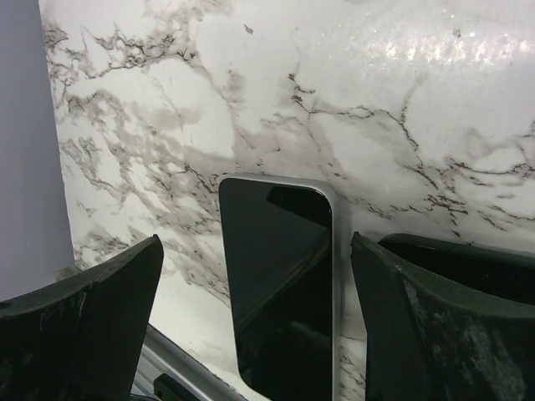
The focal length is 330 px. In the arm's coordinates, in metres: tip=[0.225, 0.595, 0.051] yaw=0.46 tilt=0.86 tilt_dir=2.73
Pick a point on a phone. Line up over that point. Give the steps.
Phone: pixel (279, 225)
Going straight down, the gripper lands at: (283, 232)
Offset right in the picture ~ -0.003 m
Offset up in the picture ~ 0.004 m
Picture right, in the arm's axes = (cos(yaw), sin(yaw)) = (cos(0.46), sin(0.46)) = (0.896, 0.444)
Picture up, in the arm's axes = (-sin(yaw), cos(yaw)) = (-0.444, 0.896)
Move = offset right * picture right + offset up * picture up = -0.003 * (0.896, 0.444) + 0.004 * (-0.444, 0.896) = (-0.004, 0.002) m
Goal = tip + move = (0.225, 0.595) + (-0.004, 0.002) = (0.221, 0.597) m
Distance to move = sqrt((-0.004)**2 + 0.002**2) = 0.004 m
Lined up before moving (within 0.02 m)? 0.004 < 0.02, so yes
